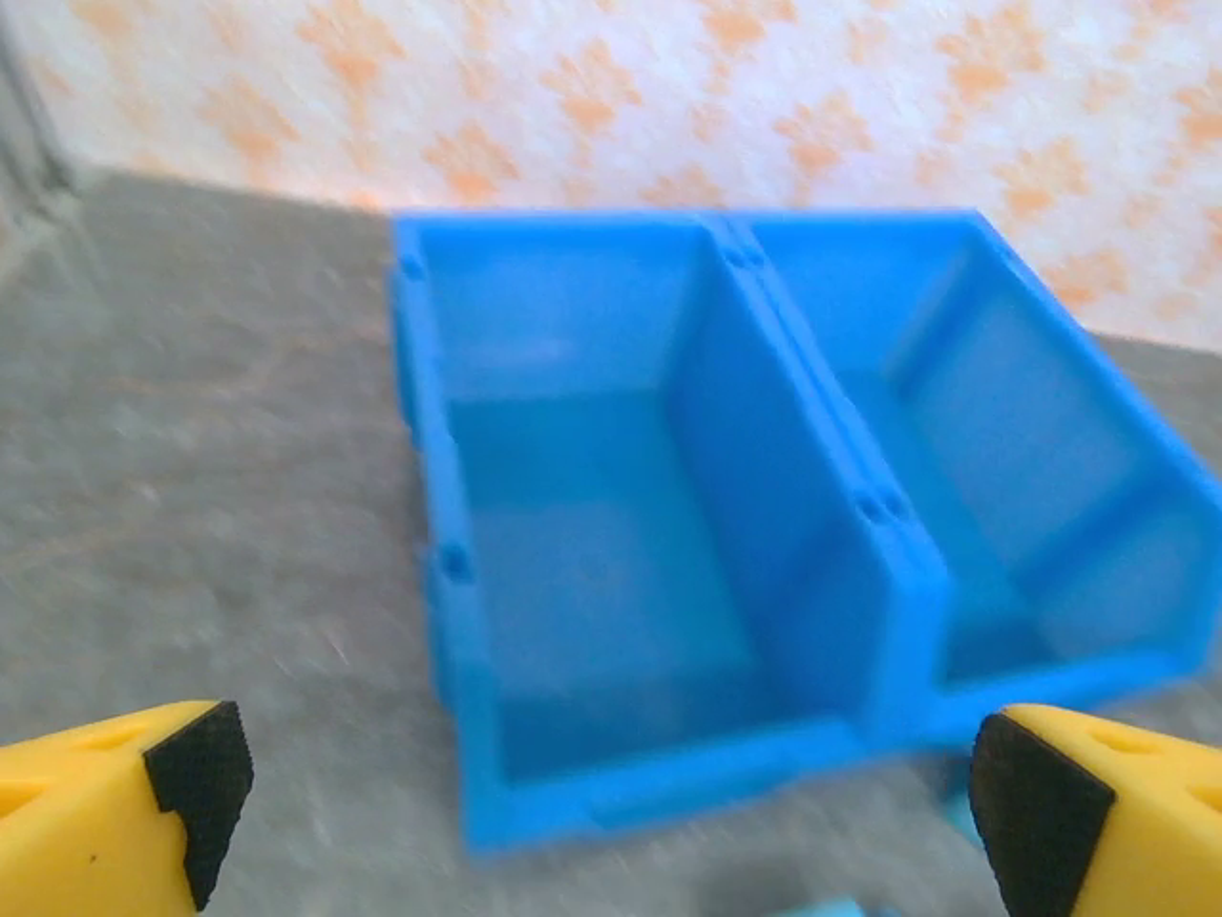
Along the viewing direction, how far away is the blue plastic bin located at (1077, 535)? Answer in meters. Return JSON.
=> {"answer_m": 0.346}
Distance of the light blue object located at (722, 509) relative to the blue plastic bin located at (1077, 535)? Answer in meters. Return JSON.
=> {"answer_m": 0.165}
